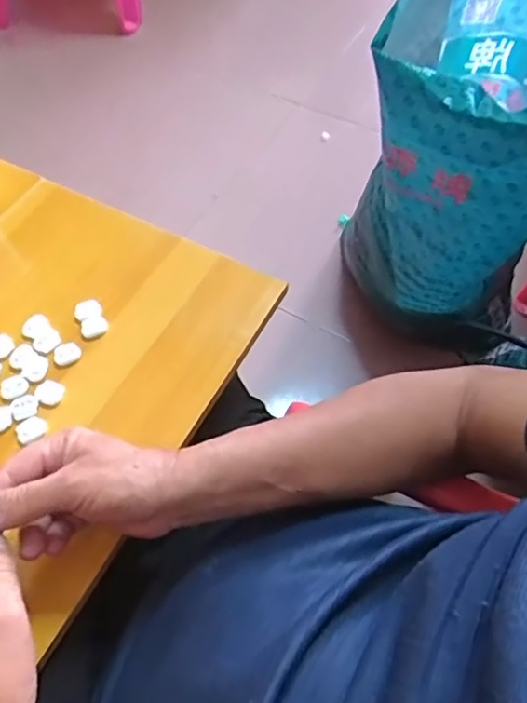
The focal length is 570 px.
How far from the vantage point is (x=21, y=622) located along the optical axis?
1.010ft

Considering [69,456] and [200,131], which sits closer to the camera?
[69,456]

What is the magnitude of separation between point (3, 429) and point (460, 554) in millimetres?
362

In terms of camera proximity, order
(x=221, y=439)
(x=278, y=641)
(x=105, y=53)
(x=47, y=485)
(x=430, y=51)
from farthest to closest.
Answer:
(x=105, y=53)
(x=430, y=51)
(x=221, y=439)
(x=47, y=485)
(x=278, y=641)

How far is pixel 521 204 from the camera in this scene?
642mm

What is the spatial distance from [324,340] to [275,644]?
88.4 centimetres

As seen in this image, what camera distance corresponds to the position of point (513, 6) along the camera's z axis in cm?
80.2

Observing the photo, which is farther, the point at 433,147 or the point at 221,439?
the point at 433,147

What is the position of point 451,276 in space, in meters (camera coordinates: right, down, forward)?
(0.262, -0.105, 0.796)

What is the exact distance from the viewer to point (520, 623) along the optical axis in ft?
0.701

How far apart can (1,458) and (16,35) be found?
162.7cm

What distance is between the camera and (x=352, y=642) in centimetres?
28.7

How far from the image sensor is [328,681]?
0.274 metres

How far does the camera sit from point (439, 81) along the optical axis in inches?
23.35

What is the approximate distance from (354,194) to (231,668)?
1240 mm

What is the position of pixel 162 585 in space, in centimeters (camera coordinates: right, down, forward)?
(-7.5, 17.5, 42.5)

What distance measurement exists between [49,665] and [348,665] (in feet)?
0.785

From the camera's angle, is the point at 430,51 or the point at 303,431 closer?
the point at 303,431

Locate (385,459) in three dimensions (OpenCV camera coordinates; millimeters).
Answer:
(85, 76, 398)

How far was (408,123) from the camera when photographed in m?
0.627

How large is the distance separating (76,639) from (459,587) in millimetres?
300

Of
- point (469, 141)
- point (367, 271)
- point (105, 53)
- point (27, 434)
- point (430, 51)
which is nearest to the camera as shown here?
point (27, 434)

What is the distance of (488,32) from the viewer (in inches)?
33.14
